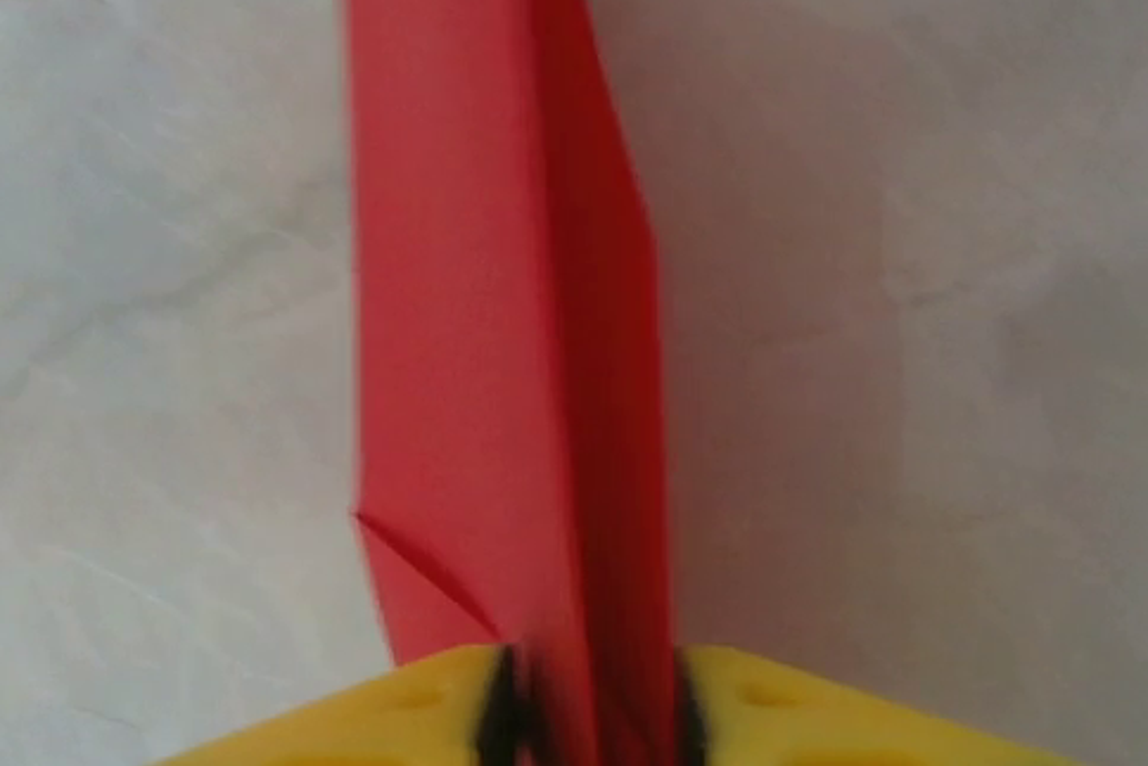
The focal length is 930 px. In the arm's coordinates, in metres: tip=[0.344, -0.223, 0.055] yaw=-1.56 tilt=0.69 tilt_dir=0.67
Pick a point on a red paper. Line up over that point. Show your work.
Red paper: pixel (511, 375)
Going straight down, the gripper lands at: (592, 694)
Gap right in the image ≈ -0.022 m
Gap up in the image ≈ 0.033 m
Image right, in the arm's axes = (cos(yaw), sin(yaw)) = (cos(-1.56), sin(-1.56)) = (0.011, -1.000)
Image up, in the arm's axes = (-sin(yaw), cos(yaw)) = (1.000, 0.011)
Move = gap right * image right + gap up * image up = -0.022 * (0.011, -1.000) + 0.033 * (1.000, 0.011) = (0.033, 0.022) m
New position = tip + move = (0.344, -0.223) + (0.033, 0.022) = (0.377, -0.201) m
Distance to move = sqrt(0.033^2 + 0.022^2) = 0.040 m
Already lined up (within 0.02 m)? 0.040 >= 0.02, so no
